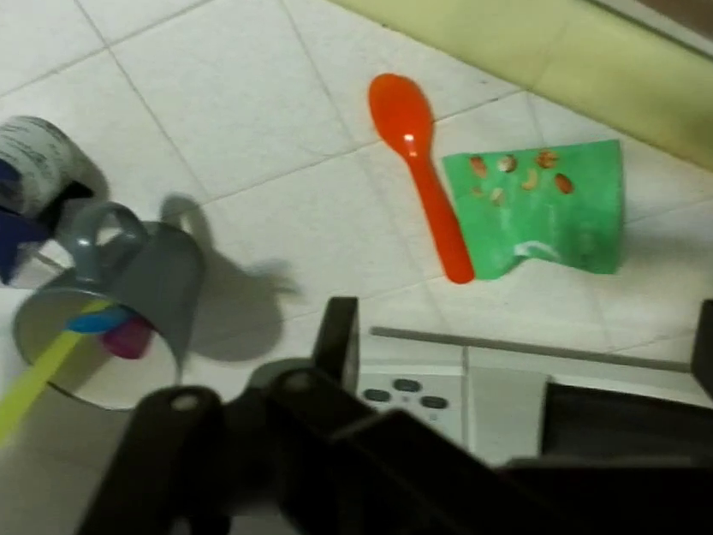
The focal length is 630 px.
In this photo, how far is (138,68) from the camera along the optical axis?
14.95 inches

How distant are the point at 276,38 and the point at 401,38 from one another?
7.1cm

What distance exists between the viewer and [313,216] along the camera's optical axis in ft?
1.386

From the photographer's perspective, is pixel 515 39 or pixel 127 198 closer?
pixel 515 39

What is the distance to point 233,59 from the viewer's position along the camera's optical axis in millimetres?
368

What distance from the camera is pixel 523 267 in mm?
421

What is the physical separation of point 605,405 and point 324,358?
338 millimetres

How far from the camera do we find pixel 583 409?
1.337 ft

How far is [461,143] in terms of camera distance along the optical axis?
373 millimetres

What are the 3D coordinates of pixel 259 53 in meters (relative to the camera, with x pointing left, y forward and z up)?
(0.055, 0.362, 0.122)

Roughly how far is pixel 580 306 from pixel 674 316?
0.066 metres

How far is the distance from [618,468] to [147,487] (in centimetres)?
6.9

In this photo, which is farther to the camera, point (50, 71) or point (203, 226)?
point (203, 226)

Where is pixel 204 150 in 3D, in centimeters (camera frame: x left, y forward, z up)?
(9.6, 40.6, 7.4)

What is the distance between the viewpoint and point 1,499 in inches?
23.19

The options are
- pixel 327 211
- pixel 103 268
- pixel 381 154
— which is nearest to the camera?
pixel 103 268

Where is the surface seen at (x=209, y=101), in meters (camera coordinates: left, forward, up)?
(0.088, 0.385, 0.100)

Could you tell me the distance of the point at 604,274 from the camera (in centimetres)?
38.3

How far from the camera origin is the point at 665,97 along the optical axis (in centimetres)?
32.9

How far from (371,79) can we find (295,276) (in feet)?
0.519

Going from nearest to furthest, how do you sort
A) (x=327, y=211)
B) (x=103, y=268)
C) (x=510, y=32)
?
(x=510, y=32) < (x=103, y=268) < (x=327, y=211)
